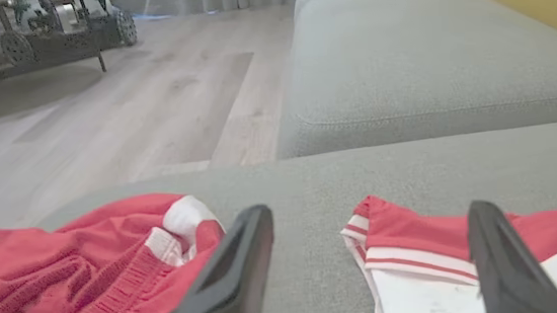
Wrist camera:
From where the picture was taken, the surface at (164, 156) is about 151.6 centimeters away.
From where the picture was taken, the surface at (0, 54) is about 306.7 centimeters away.
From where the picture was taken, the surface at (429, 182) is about 40.2 centimeters away.
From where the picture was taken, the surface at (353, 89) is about 73.1 centimeters away.
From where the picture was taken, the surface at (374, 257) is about 29.0 centimeters away.
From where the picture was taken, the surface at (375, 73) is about 76.1 centimeters away.
